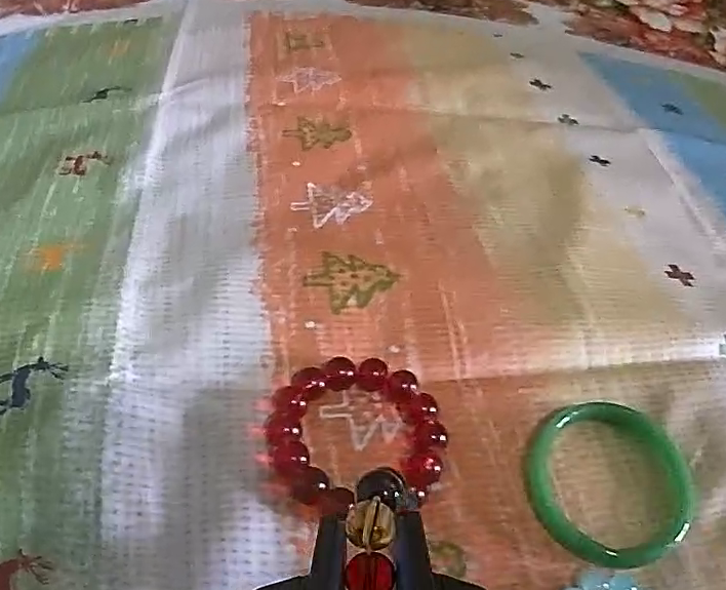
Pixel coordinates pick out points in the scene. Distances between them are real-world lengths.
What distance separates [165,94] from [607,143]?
31.5 cm

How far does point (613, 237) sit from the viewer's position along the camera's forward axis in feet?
1.141

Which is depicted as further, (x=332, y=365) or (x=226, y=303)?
(x=226, y=303)

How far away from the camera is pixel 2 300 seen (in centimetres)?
25.7

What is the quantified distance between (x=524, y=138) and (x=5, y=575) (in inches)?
15.49

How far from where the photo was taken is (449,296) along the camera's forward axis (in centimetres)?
29.4

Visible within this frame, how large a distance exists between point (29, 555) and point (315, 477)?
106 millimetres

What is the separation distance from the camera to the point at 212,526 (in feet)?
0.648

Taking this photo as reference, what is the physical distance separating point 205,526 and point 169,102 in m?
0.296

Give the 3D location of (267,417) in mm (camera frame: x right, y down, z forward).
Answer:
(-37, 46, 234)

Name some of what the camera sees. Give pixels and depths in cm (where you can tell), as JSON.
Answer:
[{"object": "green bangle", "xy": [609, 481]}, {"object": "striped patterned cloth", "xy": [50, 322], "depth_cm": 25.0}, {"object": "red bead bracelet", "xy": [355, 430]}, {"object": "multicolour bead bracelet", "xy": [370, 579]}]

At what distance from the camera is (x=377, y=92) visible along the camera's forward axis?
17.09 inches

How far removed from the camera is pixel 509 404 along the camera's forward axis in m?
0.254

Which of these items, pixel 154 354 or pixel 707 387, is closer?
pixel 154 354

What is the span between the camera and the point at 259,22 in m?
0.509

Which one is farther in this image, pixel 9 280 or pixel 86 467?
pixel 9 280

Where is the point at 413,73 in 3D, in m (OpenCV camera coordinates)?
(0.038, -0.173, 0.468)

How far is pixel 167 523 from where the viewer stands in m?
0.195
